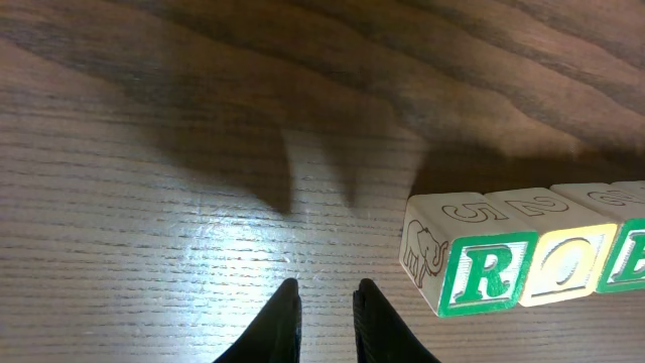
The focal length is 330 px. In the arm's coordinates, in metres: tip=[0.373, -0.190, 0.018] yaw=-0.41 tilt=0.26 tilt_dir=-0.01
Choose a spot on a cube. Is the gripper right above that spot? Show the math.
Cube: pixel (467, 243)
Spot straight below the gripper: (305, 249)
Offset right in the picture ~ 0.042 m
Offset up in the picture ~ 0.016 m
Picture right, in the arm's axes = (cos(yaw), sin(yaw)) = (cos(-0.41), sin(-0.41)) = (0.917, -0.399)
Picture up, in the arm's axes = (-sin(yaw), cos(yaw)) = (0.399, 0.917)
Move = offset right * picture right + offset up * picture up = 0.042 * (0.917, -0.399) + 0.016 * (0.399, 0.917) = (0.045, -0.002) m
Goal = tip + move = (0.373, -0.190) + (0.045, -0.002) = (0.418, -0.192) m
Length of the move = sqrt(0.045**2 + (-0.002)**2) = 0.045 m
Lined up (within 0.02 m)? 0.045 >= 0.02, so no
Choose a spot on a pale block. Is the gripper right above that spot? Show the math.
Pale block: pixel (612, 201)
Spot straight below the gripper: (305, 249)
Offset right in the picture ~ 0.111 m
Offset up in the picture ~ 0.019 m
Picture right, in the arm's axes = (cos(yaw), sin(yaw)) = (cos(-0.41), sin(-0.41)) = (0.917, -0.399)
Picture up, in the arm's axes = (-sin(yaw), cos(yaw)) = (0.399, 0.917)
Move = offset right * picture right + offset up * picture up = 0.111 * (0.917, -0.399) + 0.019 * (0.399, 0.917) = (0.109, -0.027) m
Goal = tip + move = (0.373, -0.190) + (0.109, -0.027) = (0.482, -0.217) m
Length of the move = sqrt(0.109**2 + (-0.027)**2) = 0.112 m
Lined up (within 0.02 m)? 0.112 >= 0.02, so no
